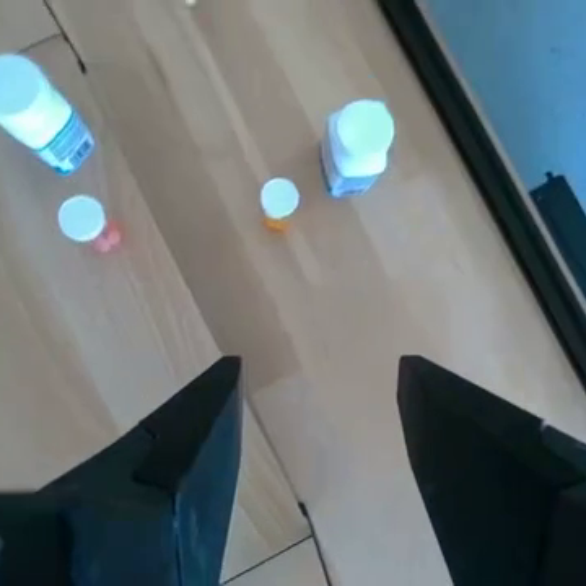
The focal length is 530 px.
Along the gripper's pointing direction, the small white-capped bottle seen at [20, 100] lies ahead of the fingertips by 21.9 centimetres.
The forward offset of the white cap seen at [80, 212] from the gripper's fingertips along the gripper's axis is 21.5 centimetres.
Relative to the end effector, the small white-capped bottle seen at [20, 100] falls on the left.
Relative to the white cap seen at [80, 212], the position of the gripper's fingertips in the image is lower.
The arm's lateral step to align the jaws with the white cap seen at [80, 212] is 11.8 centimetres to the left.
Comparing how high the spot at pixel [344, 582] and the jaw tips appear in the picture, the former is lower.
